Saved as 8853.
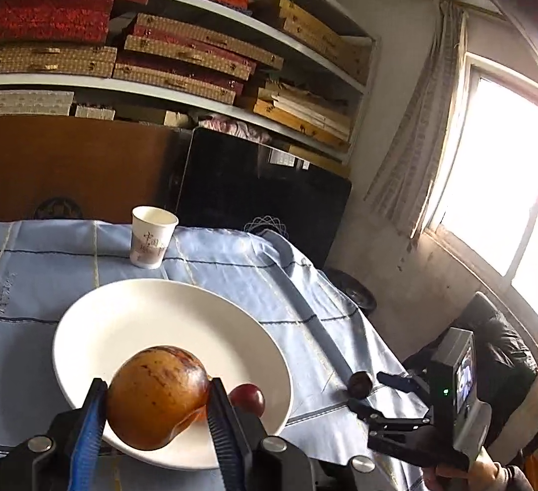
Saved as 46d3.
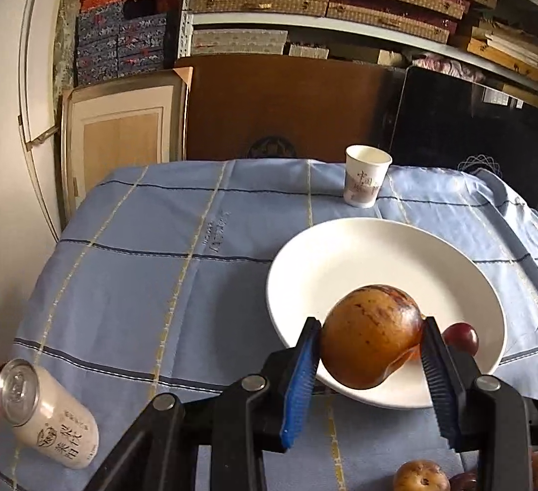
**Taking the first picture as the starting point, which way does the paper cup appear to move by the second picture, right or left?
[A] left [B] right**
B

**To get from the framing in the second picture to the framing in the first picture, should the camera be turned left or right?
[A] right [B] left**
A

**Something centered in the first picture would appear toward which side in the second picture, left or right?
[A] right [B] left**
A

